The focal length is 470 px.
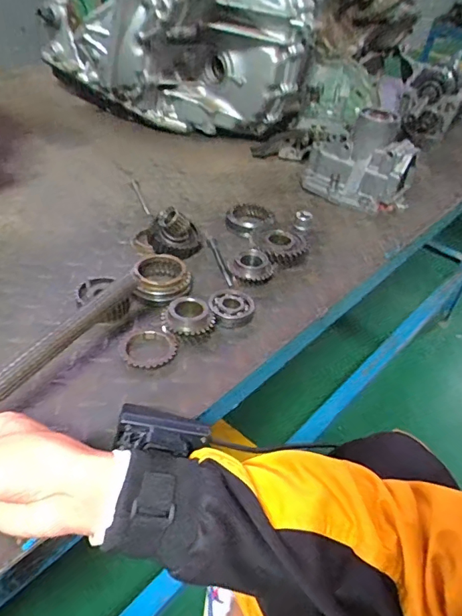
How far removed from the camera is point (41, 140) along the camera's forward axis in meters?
0.906

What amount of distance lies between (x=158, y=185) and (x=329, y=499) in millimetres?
605

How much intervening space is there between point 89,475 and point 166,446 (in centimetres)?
5.7

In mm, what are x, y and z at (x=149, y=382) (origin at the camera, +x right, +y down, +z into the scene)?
(-77, 71, 448)

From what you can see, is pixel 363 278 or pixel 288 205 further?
pixel 288 205

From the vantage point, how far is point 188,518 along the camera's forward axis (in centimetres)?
30.1

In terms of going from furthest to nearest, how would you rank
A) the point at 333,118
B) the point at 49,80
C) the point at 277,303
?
the point at 49,80
the point at 333,118
the point at 277,303

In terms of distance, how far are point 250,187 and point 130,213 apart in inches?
8.68

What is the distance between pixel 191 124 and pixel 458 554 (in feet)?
2.992

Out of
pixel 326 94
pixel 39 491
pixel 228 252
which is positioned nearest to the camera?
pixel 39 491

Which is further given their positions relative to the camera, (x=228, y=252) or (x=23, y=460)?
(x=228, y=252)

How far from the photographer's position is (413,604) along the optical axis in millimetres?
293

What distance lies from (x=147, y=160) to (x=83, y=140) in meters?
0.154

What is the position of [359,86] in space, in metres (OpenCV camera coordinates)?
(0.282, -0.484, 1.036)

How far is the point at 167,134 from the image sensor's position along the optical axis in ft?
3.273

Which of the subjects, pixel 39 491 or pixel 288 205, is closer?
pixel 39 491

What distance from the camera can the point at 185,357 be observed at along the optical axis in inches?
18.91

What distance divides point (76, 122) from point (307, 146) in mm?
488

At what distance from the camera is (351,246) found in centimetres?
69.2

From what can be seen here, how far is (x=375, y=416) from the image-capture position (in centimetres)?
154.2

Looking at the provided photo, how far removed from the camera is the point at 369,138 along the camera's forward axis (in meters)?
0.754

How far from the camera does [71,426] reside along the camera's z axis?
406 millimetres

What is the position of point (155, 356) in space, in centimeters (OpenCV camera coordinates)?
(-7.5, 4.8, 47.1)
